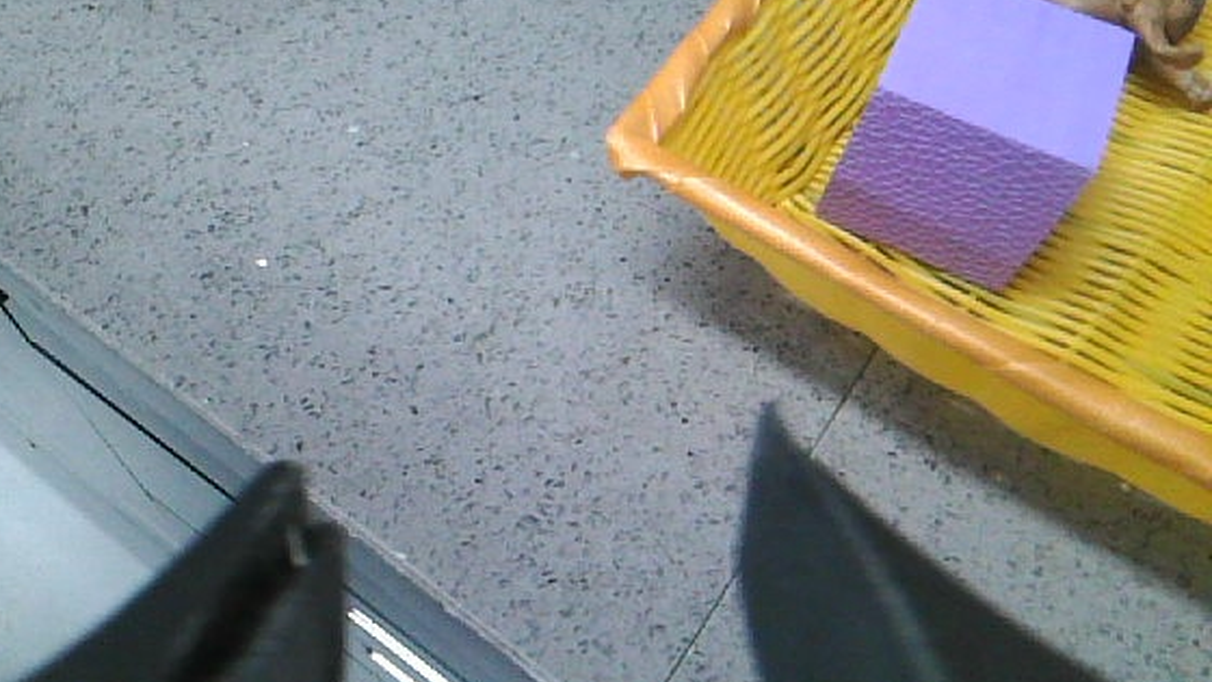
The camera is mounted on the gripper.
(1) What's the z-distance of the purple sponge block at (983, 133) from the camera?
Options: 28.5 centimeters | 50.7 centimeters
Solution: 28.5 centimeters
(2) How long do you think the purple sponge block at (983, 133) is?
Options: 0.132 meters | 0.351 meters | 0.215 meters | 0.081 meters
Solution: 0.081 meters
